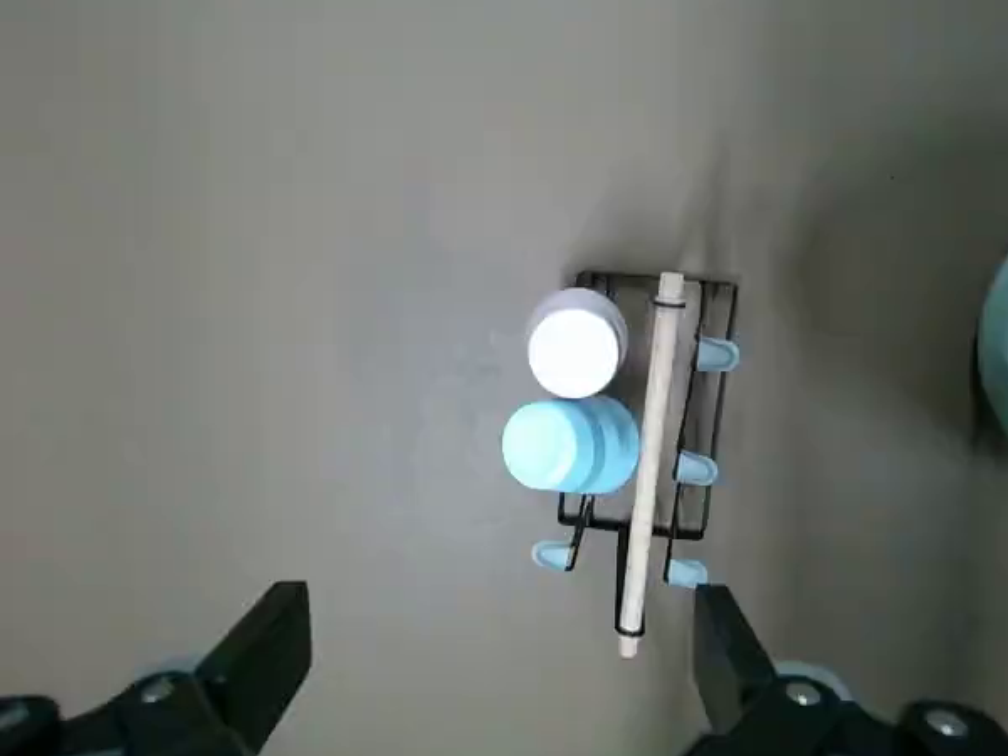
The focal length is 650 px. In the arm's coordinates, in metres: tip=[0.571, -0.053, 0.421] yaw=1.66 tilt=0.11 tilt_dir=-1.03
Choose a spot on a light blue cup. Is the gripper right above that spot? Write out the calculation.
Light blue cup: at (561, 446)
Where the gripper would land: (574, 391)
Gap right in the image ~ -0.007 m
Gap up in the image ~ -0.036 m
Image right, in the arm's axes = (cos(yaw), sin(yaw)) = (cos(1.66), sin(1.66)) = (-0.089, 0.996)
Image up, in the arm's axes = (-sin(yaw), cos(yaw)) = (-0.996, -0.089)
Move = gap right * image right + gap up * image up = -0.007 * (-0.089, 0.996) + (-0.036) * (-0.996, -0.089) = (0.036, -0.004) m
Goal = tip + move = (0.571, -0.053) + (0.036, -0.004) = (0.607, -0.057) m
Length of the move = sqrt(0.036**2 + (-0.004)**2) = 0.036 m
Lined up (within 0.02 m)? 0.036 >= 0.02, so no
